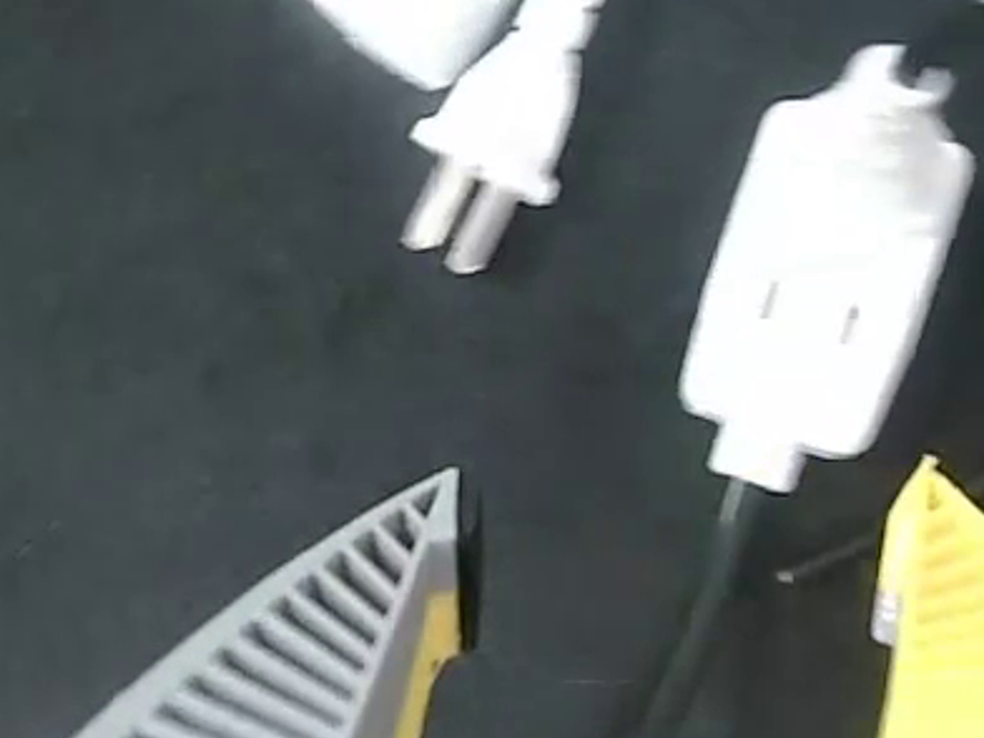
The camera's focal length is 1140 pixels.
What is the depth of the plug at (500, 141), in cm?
18.9
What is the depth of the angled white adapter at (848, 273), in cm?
16.4
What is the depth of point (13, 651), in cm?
19.6
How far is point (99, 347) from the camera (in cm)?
20.1
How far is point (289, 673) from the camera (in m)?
0.093
